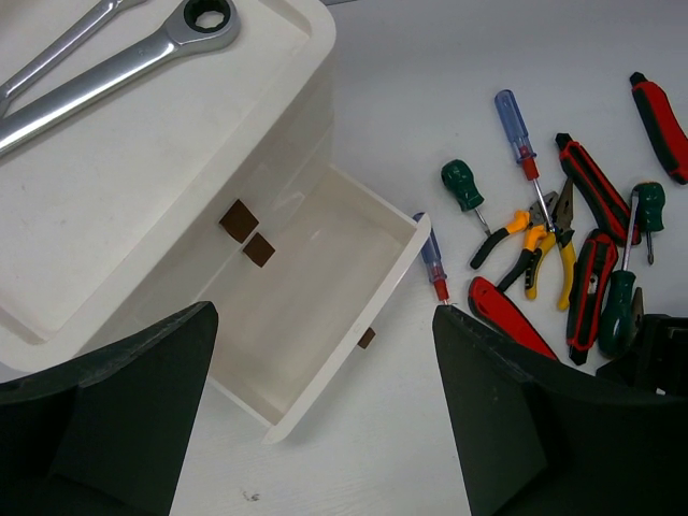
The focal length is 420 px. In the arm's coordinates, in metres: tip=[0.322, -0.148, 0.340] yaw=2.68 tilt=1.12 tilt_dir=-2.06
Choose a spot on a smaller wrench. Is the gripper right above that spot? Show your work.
Smaller wrench: at (72, 37)
Going straight down, the gripper lands at: (313, 350)
Offset right in the picture ≈ -0.154 m
Offset up in the picture ≈ 0.176 m
Picture right, in the arm's axes = (cos(yaw), sin(yaw)) = (cos(2.68), sin(2.68)) = (-0.895, 0.445)
Picture up, in the arm's axes = (-sin(yaw), cos(yaw)) = (-0.445, -0.895)
Move = offset right × picture right + offset up × picture up = -0.154 × (-0.895, 0.445) + 0.176 × (-0.445, -0.895) = (0.060, -0.226) m
Goal = tip + move = (0.322, -0.148) + (0.060, -0.226) = (0.382, -0.374) m
Length of the move = √(0.060² + (-0.226)²) = 0.234 m
Lined up (within 0.02 m)? 0.234 ≥ 0.02, so no
